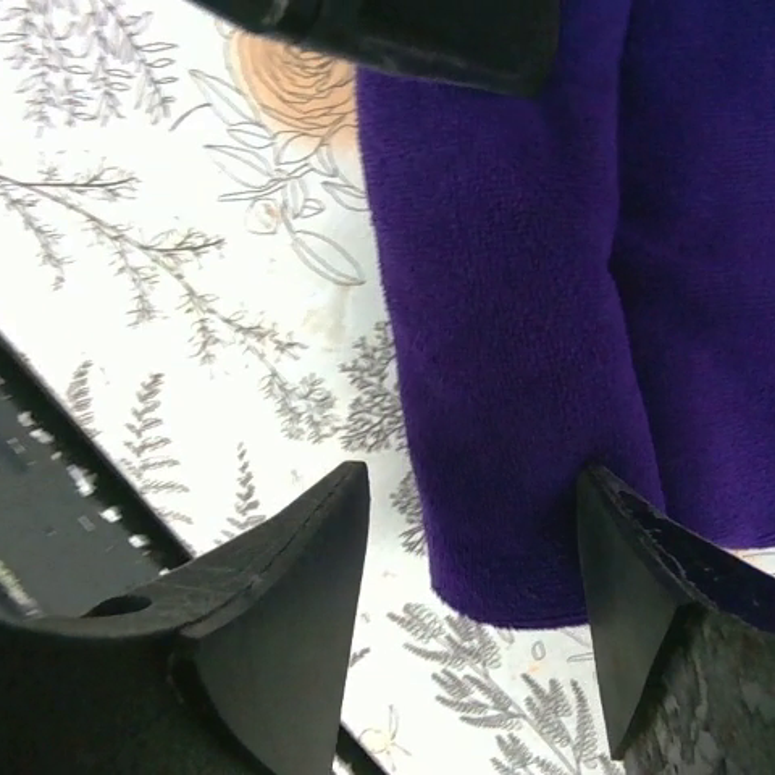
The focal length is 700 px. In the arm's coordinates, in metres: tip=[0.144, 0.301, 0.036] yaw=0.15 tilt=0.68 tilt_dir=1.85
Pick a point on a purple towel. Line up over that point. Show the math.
Purple towel: pixel (769, 262)
Spot straight below the gripper: (471, 476)
Offset right in the picture: about 0.064 m
Offset up in the picture: about 0.045 m
Picture right, in the arm's axes = (cos(yaw), sin(yaw)) = (cos(0.15), sin(0.15)) = (0.989, 0.149)
Picture up, in the arm's axes = (-sin(yaw), cos(yaw)) = (-0.149, 0.989)
Move = offset right * picture right + offset up * picture up = 0.064 * (0.989, 0.149) + 0.045 * (-0.149, 0.989) = (0.057, 0.054) m
Goal = tip + move = (0.144, 0.301) + (0.057, 0.054) = (0.201, 0.355) m
Length of the move = sqrt(0.057^2 + 0.054^2) = 0.079 m
Lined up before the move (within 0.02 m)? 0.079 >= 0.02, so no
